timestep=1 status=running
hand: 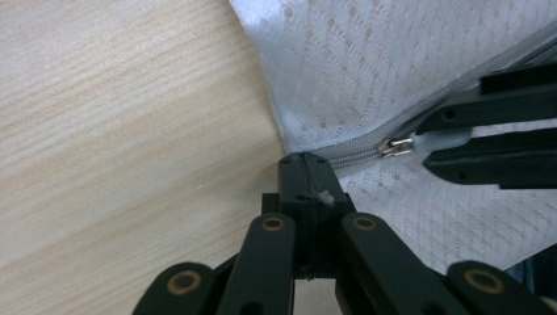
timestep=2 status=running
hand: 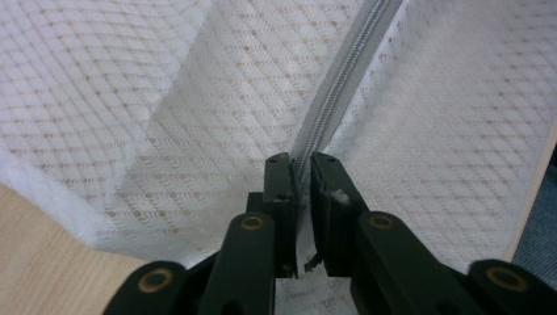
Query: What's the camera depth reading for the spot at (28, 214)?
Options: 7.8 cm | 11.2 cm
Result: 11.2 cm
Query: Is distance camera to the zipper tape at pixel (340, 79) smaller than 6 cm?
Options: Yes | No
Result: No
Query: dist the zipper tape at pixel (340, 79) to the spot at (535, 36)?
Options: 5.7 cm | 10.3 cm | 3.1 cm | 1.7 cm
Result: 10.3 cm
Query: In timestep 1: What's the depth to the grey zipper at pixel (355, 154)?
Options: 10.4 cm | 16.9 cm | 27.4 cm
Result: 10.4 cm
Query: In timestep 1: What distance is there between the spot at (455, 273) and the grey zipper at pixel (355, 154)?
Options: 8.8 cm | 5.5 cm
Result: 5.5 cm
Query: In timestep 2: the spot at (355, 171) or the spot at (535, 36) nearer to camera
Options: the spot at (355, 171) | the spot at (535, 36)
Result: the spot at (355, 171)
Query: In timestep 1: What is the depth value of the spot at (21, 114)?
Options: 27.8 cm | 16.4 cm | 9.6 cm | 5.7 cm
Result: 9.6 cm
